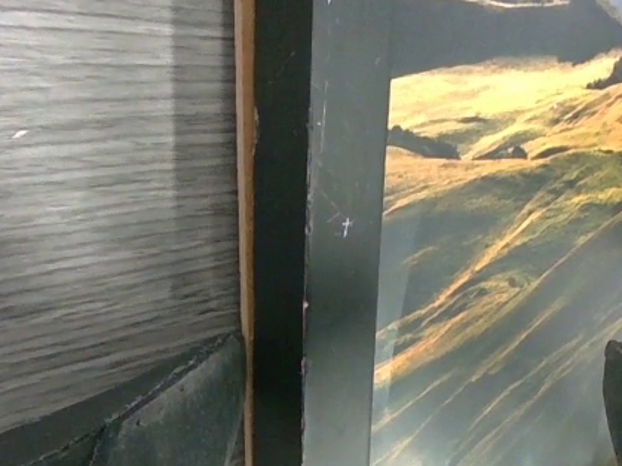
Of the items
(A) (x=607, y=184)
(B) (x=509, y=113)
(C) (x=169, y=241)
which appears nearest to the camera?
(C) (x=169, y=241)

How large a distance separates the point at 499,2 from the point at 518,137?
0.134 ft

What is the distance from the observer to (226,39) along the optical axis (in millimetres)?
142

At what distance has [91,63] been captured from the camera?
0.128m

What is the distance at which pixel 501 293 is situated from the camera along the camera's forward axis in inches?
8.11

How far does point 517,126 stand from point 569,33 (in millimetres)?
38

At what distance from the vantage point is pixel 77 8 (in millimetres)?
125

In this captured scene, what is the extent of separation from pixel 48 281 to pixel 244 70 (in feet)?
0.187

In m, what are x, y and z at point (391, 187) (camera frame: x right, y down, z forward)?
(0.021, -0.012, 0.166)

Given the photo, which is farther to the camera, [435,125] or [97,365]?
[435,125]

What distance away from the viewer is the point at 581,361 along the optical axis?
24.8cm

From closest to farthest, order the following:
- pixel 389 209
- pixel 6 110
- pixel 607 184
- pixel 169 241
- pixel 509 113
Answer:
pixel 6 110 → pixel 169 241 → pixel 389 209 → pixel 509 113 → pixel 607 184

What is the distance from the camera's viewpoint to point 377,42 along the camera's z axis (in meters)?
0.141

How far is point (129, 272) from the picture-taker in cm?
14.0

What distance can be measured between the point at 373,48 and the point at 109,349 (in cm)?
8.4

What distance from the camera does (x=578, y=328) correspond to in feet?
0.793

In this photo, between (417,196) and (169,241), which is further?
(417,196)

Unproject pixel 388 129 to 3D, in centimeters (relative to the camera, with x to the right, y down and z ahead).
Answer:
(2.0, -2.6, 16.2)

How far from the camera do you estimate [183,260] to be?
146mm

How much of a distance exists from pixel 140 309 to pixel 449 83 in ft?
0.317

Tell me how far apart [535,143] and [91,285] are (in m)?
0.138

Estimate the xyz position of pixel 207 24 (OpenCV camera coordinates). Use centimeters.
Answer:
(-2.0, -4.2, 13.9)

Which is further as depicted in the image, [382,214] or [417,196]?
[417,196]
